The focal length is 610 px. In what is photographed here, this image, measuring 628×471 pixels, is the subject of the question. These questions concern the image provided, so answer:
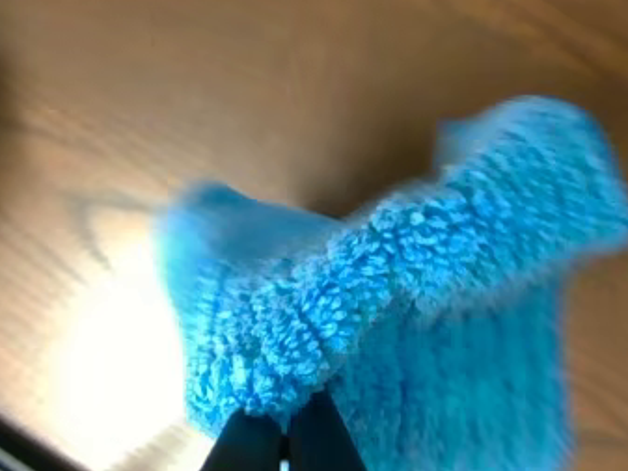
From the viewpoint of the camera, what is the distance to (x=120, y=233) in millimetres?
405

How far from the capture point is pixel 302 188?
385 mm

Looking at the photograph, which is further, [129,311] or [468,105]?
[129,311]

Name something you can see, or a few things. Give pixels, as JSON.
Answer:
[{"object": "fuzzy blue cloth", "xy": [416, 309]}]

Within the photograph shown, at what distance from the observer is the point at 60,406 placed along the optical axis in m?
0.42

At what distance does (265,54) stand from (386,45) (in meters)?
0.08

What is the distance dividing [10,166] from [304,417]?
1.328ft

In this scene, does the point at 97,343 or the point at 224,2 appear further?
the point at 97,343

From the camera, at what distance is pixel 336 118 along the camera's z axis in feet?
1.24

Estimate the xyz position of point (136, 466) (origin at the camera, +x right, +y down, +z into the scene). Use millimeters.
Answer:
(-121, 157, 414)

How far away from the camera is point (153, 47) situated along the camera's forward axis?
0.40m

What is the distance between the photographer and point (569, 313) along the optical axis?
0.37 m

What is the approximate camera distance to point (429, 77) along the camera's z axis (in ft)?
1.21

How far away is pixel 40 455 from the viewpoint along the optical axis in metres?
0.42

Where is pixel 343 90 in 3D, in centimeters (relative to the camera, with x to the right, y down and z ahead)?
(1.8, -9.1, 37.7)

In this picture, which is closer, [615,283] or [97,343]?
[615,283]

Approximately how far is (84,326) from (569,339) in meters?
0.31

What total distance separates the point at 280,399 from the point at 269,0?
0.34 m
